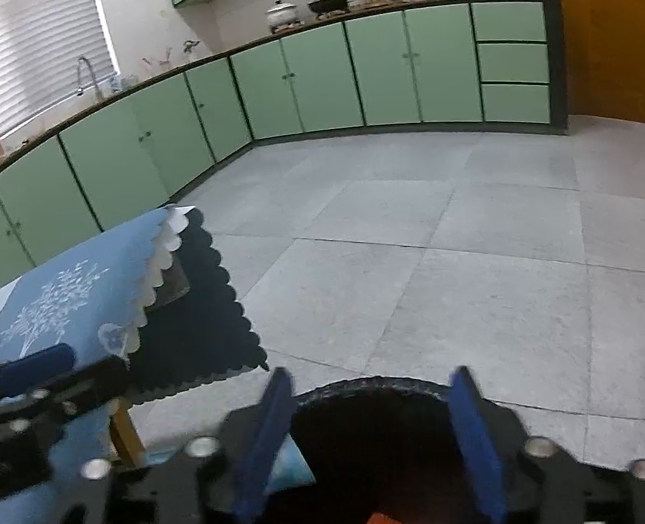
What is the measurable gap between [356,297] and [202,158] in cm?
177.0

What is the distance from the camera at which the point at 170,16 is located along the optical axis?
2.381 m

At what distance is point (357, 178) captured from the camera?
1709mm

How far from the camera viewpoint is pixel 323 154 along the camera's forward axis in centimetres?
213.6

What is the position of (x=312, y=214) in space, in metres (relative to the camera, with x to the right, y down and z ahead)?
(-0.044, -0.191, 1.518)

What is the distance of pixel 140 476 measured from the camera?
2.72 inches

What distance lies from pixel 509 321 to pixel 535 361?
13.4 centimetres

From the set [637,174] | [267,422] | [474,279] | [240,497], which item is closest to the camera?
[240,497]

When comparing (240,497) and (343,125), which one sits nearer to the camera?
(240,497)

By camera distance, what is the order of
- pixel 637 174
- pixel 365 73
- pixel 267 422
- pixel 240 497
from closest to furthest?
pixel 240 497 < pixel 267 422 < pixel 637 174 < pixel 365 73

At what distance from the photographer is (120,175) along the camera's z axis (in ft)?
6.071

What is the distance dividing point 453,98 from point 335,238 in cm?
118.2

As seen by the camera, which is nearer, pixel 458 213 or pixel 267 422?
pixel 267 422

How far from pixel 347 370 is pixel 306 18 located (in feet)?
8.351

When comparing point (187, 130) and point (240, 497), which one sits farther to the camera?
point (187, 130)

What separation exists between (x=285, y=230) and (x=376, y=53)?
123.2 centimetres

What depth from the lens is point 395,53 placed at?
1.845 metres

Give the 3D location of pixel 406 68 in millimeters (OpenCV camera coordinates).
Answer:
(439, -1097, 1867)

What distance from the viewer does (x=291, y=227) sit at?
4.842 ft

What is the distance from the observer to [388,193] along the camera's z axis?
149.9 centimetres

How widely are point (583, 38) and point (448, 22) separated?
3.125 feet

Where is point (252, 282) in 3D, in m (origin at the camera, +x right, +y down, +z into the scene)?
(-0.237, 0.067, 1.243)

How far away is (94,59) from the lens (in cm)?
196.9
